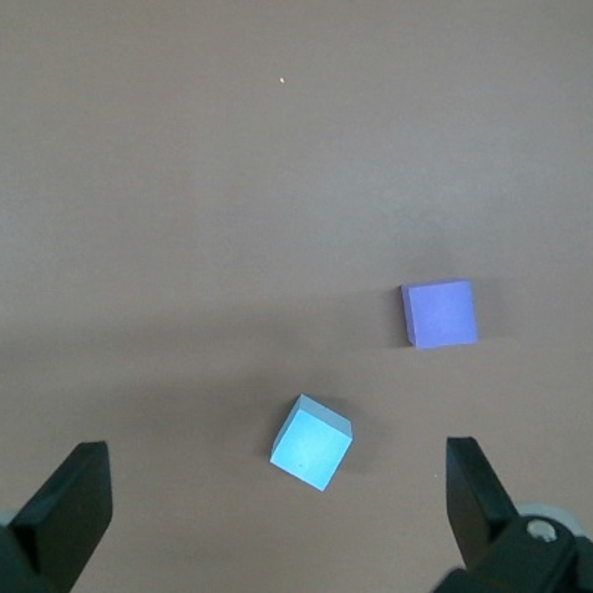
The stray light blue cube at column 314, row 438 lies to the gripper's right.
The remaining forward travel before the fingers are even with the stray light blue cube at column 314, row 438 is 367 mm.
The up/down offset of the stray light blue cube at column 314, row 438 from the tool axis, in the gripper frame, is 174 mm down.
